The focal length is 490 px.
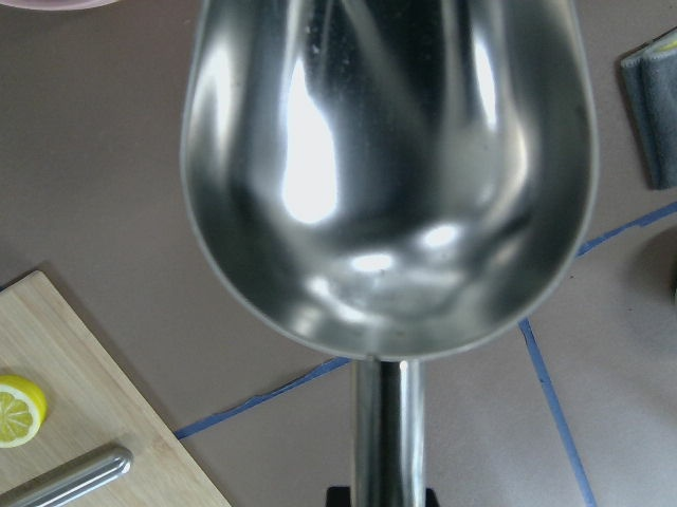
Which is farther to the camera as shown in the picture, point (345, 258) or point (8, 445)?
point (8, 445)

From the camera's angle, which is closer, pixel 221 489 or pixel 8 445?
pixel 8 445

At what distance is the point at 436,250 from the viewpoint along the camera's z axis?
0.10 metres

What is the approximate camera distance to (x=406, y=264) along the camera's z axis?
101 millimetres

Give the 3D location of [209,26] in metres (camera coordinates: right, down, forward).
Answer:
(-0.031, -0.055, 0.119)

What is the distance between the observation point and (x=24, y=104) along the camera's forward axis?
0.36 m

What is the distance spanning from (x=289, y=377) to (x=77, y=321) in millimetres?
186

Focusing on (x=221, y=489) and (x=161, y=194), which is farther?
(x=221, y=489)

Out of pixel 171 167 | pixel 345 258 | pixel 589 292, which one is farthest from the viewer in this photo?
pixel 589 292

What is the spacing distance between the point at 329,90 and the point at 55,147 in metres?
0.35

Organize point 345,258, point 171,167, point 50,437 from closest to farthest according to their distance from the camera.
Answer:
point 345,258 < point 171,167 < point 50,437

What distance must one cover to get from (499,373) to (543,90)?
40.6 cm

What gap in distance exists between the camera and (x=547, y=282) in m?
0.10

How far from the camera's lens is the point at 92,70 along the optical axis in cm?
36.4

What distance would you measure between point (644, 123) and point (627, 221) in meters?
0.09

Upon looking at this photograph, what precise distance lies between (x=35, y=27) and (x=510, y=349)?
47.4cm

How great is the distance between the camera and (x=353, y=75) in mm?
108

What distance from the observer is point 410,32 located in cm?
11.1

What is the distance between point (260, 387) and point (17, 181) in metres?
0.26

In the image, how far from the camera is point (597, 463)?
51.3 cm

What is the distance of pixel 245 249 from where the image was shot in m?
0.11

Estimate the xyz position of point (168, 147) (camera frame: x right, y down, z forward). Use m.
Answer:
(-0.135, -0.082, 0.385)

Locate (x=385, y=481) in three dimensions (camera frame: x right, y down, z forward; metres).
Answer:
(0.008, 0.039, 0.083)
